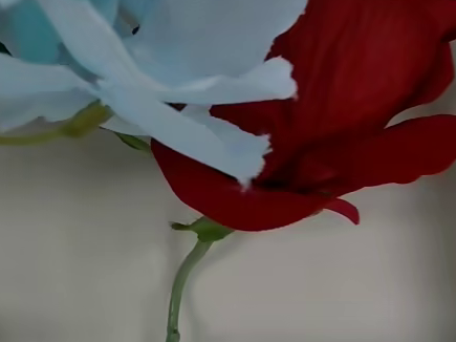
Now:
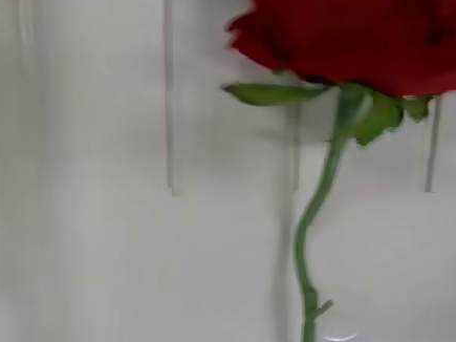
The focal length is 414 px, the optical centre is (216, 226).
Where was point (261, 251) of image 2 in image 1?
out of view
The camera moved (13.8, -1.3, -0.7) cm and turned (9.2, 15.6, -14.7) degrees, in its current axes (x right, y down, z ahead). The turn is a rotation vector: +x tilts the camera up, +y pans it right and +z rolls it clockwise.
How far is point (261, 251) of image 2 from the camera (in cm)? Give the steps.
Match in image 1: out of view, so can't triangulate
Depth ≈ 17.2 cm
